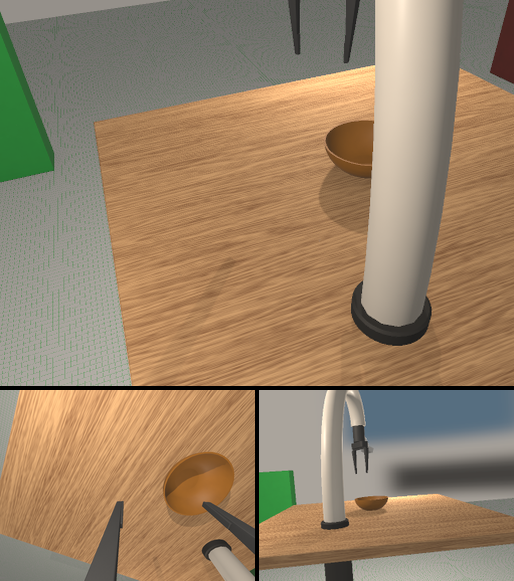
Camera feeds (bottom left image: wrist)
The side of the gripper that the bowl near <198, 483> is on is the right.
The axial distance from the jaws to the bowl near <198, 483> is 16.1 centimeters.
